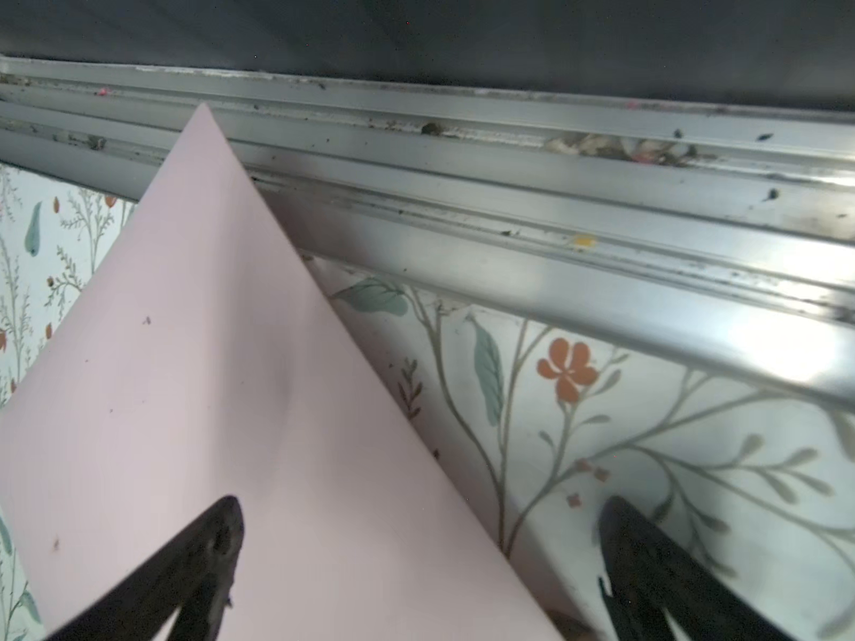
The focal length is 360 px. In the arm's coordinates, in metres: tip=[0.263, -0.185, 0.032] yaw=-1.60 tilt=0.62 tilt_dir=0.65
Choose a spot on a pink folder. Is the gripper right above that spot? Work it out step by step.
Pink folder: pixel (201, 385)
Going straight down, the gripper lands at: (450, 481)
Gap right in the picture ≈ -0.100 m
Gap up in the picture ≈ 0.023 m
Picture right, in the arm's axes = (cos(yaw), sin(yaw)) = (cos(-1.60), sin(-1.60)) = (-0.029, -1.000)
Picture up, in the arm's axes = (-sin(yaw), cos(yaw)) = (1.000, -0.029)
Move = gap right * picture right + gap up * picture up = -0.100 * (-0.029, -1.000) + 0.023 * (1.000, -0.029) = (0.026, 0.099) m
New position = tip + move = (0.263, -0.185) + (0.026, 0.099) = (0.289, -0.086) m
Length of the move = sqrt(0.026^2 + 0.099^2) = 0.102 m
Lined up (within 0.02 m)? 0.102 >= 0.02, so no
